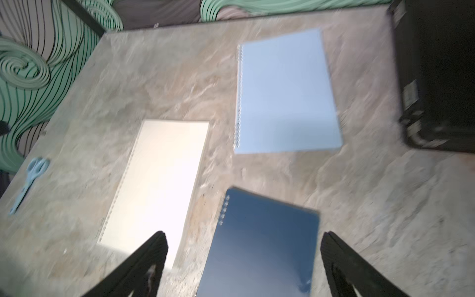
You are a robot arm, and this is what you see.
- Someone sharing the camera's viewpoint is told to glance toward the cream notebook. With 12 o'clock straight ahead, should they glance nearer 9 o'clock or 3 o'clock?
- 9 o'clock
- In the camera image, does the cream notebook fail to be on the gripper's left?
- no
